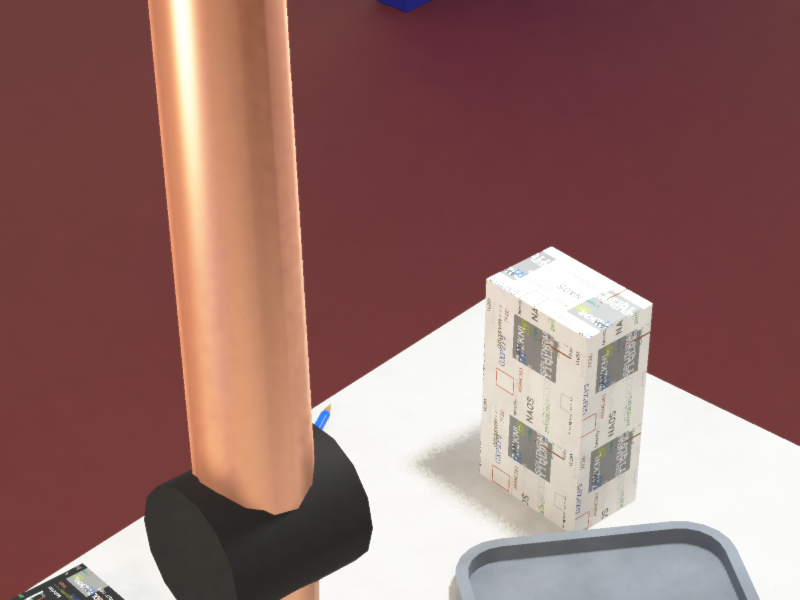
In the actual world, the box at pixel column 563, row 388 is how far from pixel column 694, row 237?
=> 1.81 m.
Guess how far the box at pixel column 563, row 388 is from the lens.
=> 1.46 m.
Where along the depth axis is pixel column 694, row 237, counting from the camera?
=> 3.24 m.
